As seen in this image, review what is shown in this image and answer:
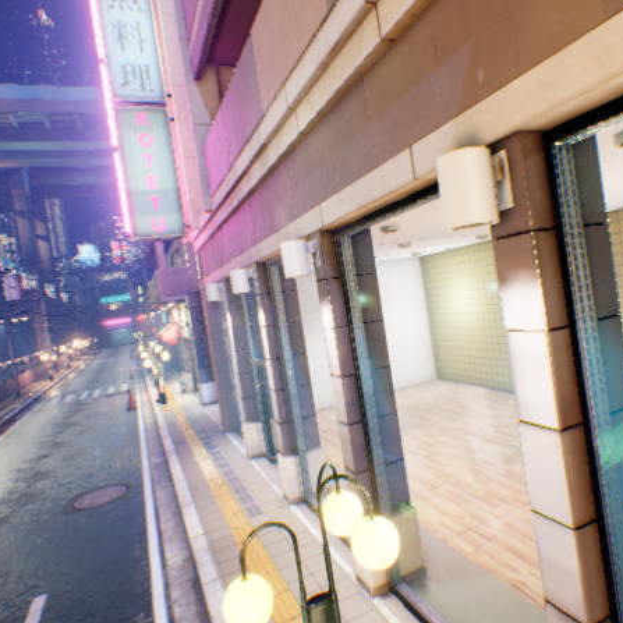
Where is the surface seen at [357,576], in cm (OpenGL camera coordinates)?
(57, -320, -546)

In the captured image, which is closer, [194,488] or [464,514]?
[464,514]

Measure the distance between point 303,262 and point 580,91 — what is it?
334 centimetres

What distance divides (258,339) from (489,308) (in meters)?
6.87

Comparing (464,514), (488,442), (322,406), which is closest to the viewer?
(464,514)

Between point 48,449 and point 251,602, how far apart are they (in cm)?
1576

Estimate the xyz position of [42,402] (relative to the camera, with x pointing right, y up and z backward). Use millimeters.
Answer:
(-15748, -5284, -27097)

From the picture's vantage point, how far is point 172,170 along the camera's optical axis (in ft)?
39.0

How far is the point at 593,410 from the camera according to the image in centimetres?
249

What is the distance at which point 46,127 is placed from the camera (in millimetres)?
46126

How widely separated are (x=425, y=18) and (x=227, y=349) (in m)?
11.3

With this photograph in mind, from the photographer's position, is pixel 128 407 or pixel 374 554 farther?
pixel 128 407

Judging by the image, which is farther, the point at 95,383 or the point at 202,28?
the point at 95,383

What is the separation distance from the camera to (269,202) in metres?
6.50

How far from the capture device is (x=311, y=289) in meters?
14.3

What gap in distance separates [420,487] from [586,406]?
5.78m

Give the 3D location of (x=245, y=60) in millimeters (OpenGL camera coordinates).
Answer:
(-856, 3329, -5869)

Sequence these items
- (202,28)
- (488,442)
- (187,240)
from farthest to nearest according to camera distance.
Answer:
(187,240), (488,442), (202,28)

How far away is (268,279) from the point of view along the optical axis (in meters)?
7.85

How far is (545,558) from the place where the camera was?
8.90 feet

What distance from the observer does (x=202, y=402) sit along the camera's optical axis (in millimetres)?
17416

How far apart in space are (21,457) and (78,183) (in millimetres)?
58570

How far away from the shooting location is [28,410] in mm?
24607
